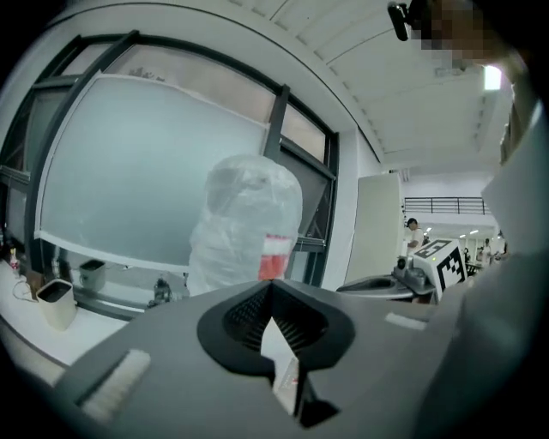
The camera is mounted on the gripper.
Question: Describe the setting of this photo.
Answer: It is an indoor space with white walls, a white ceiling and large dark-framed windows.

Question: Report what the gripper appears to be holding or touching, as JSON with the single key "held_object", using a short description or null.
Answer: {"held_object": null}

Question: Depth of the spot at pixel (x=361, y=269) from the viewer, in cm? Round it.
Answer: 105cm

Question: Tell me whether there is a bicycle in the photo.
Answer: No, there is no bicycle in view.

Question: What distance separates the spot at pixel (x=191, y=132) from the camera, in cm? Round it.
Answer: 70cm

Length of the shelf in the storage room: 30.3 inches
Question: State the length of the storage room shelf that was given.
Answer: The storage room shelf is 30.3 inches long.

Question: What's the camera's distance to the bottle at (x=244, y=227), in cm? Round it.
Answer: 22cm

